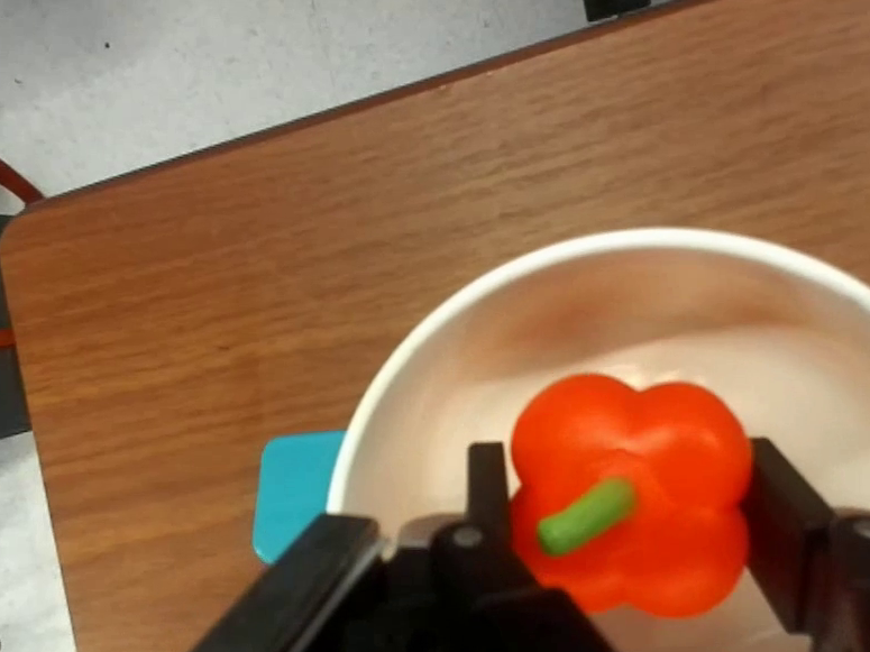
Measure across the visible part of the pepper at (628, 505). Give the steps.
True size ≈ 4.1 cm
Endpoints: (626, 605), (632, 387)
Apparent size = √((632 − 626)² + (605 − 387)²) = 218 px
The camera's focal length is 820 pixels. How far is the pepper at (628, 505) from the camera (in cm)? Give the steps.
Depth = focal length × true size ÷ apparent size = 820 × 4.1 ÷ 218 = 15.4 cm
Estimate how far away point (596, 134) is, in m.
0.214
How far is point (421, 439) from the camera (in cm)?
19.5
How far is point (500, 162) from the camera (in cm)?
22.0
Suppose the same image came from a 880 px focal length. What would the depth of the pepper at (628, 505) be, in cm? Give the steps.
Depth = focal length × true size ÷ apparent size = 880 × 4.1 ÷ 218 = 16.6 cm
